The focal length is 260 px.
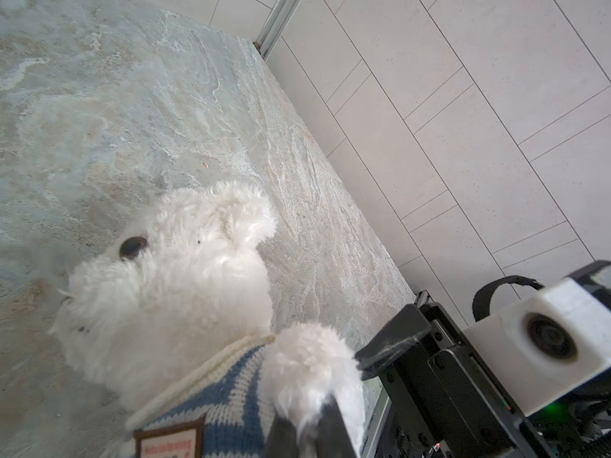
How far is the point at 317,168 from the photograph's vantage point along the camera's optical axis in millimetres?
574

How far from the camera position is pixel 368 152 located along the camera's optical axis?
0.643 meters

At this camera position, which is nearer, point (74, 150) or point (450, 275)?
point (74, 150)

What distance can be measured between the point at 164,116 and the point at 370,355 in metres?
0.378

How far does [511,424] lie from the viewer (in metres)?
0.129

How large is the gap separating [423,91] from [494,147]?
0.178 meters

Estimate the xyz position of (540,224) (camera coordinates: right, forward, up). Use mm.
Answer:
(464, 504, 8)

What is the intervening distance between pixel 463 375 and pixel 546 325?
0.167 ft

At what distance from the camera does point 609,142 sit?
0.433 meters

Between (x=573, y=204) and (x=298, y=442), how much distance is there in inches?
25.58

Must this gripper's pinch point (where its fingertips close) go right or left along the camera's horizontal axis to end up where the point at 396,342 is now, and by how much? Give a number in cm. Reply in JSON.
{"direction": "right", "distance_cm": 5.7}

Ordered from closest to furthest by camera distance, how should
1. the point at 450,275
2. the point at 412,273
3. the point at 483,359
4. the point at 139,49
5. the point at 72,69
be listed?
1. the point at 483,359
2. the point at 72,69
3. the point at 139,49
4. the point at 450,275
5. the point at 412,273

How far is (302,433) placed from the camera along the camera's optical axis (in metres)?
0.065

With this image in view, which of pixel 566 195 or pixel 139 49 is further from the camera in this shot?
pixel 566 195

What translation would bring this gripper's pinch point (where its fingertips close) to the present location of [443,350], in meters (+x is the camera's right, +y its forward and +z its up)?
(0.086, 0.064, -0.015)

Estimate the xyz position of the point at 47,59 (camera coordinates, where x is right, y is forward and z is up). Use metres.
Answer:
(-0.280, 0.290, 0.173)

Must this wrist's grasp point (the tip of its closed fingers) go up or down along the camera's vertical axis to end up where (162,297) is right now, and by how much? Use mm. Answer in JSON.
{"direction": "up", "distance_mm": 25}

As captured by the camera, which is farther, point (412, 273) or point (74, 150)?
point (412, 273)

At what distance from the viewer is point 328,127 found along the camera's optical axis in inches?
26.81

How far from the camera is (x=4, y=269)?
0.187 m

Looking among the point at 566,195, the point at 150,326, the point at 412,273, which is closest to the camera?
the point at 150,326

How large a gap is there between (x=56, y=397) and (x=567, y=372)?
0.982 ft

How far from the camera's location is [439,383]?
0.510 ft

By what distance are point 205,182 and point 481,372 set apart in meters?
0.343

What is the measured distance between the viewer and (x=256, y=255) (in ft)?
0.558

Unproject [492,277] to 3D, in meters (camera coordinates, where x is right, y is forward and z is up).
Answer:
(0.423, 0.569, -0.103)

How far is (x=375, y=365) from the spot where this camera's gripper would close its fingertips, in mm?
83
